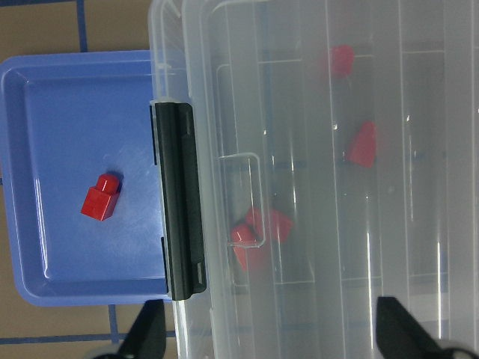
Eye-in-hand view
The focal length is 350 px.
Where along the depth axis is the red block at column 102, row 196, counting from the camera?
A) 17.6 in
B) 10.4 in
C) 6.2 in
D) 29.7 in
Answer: A
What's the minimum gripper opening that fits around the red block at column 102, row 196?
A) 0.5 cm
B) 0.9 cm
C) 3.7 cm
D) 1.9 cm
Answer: C
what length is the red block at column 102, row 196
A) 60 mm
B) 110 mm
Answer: A
